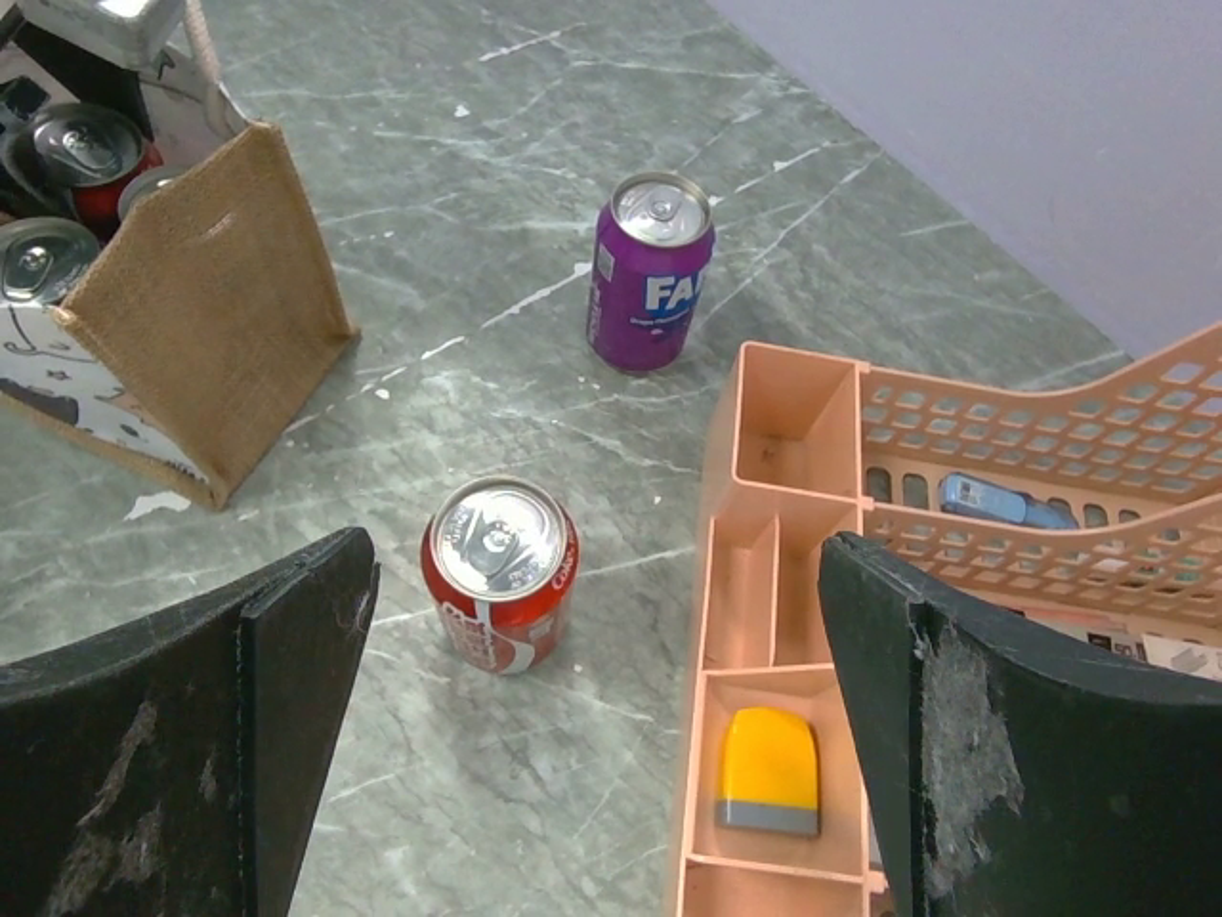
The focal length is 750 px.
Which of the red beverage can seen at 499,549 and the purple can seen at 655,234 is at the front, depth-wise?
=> The red beverage can is closer to the camera.
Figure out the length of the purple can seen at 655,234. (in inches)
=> around 4.7 in
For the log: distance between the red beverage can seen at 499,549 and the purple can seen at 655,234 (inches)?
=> 7.4 in
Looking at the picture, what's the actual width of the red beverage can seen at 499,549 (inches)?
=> Around 2.4 in across.
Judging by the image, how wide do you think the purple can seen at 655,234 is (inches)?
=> Best guess: 2.3 in.
